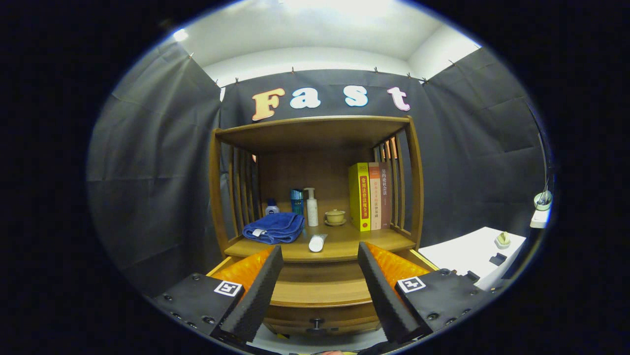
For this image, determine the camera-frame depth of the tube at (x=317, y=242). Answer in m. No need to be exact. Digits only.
0.40
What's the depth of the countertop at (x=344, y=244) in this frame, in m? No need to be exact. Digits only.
0.44
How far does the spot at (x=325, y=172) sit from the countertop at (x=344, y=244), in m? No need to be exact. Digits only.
0.38
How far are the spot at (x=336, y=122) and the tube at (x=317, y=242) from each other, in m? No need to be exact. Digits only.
0.37
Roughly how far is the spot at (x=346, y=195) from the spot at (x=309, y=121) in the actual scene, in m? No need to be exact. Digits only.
0.43
